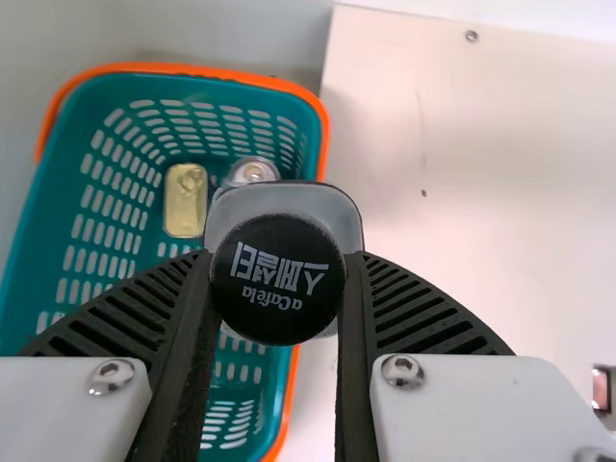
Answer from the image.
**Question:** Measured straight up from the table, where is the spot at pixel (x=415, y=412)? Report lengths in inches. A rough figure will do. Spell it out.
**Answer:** Thirteen inches.

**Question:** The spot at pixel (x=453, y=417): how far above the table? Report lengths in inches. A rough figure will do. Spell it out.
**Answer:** Thirteen inches.

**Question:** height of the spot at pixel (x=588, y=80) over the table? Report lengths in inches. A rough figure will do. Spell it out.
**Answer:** Zero inches.

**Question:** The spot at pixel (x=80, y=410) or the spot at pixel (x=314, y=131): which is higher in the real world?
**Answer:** The spot at pixel (x=80, y=410).

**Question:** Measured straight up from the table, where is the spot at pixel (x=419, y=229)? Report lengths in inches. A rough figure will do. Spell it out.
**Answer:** Zero inches.

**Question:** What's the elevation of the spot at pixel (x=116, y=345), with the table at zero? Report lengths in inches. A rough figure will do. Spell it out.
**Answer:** Twelve inches.

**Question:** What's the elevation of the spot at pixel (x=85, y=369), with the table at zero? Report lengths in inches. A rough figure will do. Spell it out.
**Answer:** Thirteen inches.

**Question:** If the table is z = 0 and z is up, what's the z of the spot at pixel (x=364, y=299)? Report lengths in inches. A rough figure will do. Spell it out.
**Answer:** Twelve inches.

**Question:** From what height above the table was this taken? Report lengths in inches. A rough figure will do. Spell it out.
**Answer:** Fifteen inches.

